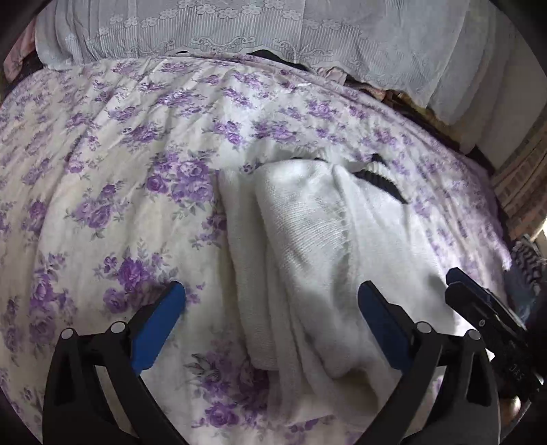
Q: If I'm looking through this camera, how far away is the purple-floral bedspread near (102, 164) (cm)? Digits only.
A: 14.4
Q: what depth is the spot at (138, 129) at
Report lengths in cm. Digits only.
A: 18.4
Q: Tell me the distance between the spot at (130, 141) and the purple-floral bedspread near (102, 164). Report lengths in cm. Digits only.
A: 4.2
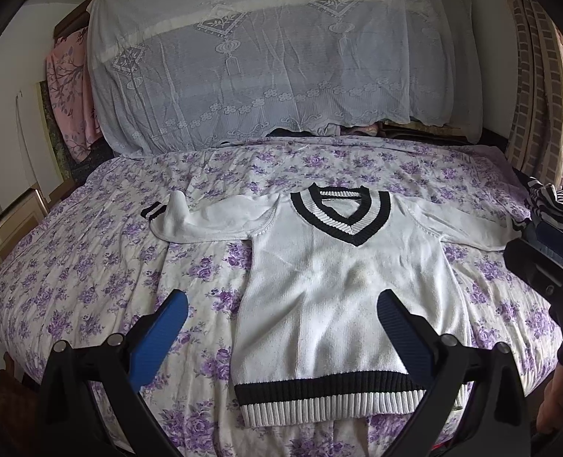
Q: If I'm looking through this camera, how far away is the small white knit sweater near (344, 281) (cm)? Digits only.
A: 31.1
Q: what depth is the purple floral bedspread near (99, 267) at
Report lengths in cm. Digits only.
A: 35.4
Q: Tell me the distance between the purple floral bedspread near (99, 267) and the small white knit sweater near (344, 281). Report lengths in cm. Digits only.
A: 46.7
